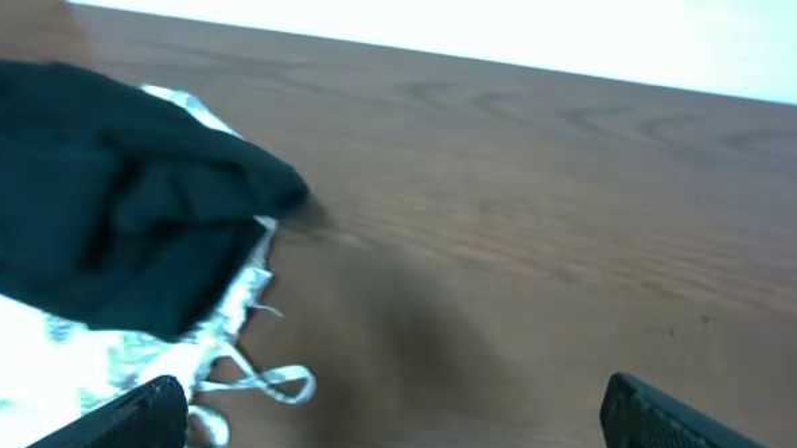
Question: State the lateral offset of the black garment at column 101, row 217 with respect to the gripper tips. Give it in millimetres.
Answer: left 154

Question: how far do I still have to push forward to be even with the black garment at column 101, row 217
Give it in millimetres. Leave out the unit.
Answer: 147

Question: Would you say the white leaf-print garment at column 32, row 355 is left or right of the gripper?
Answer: left

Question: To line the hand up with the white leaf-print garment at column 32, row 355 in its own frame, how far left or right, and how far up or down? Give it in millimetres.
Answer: left 207, then down 99

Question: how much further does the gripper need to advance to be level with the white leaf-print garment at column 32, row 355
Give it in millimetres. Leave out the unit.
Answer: 127

